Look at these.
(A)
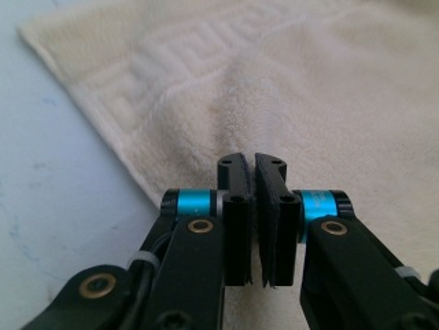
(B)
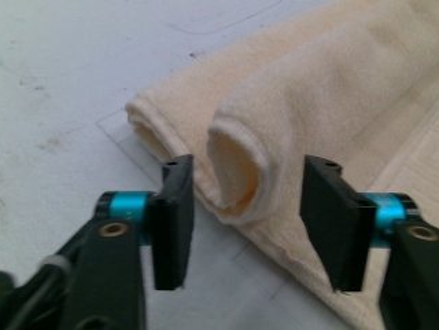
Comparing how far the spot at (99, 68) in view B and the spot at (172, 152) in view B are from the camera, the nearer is the spot at (172, 152) in view B.
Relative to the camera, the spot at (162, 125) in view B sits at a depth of 15.5 centimetres.
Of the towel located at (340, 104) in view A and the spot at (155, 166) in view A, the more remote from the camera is the towel located at (340, 104) in view A.
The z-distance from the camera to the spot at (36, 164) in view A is 13.2 centimetres.
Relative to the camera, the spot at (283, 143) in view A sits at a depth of 15.7 centimetres.
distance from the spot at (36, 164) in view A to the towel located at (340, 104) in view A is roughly 16.4 centimetres
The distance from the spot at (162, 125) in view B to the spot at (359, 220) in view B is 11.1 centimetres.
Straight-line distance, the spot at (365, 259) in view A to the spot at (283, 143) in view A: 10.0 centimetres.
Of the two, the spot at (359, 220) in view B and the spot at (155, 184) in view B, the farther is the spot at (155, 184) in view B.
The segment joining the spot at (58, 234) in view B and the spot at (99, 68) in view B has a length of 13.3 centimetres.
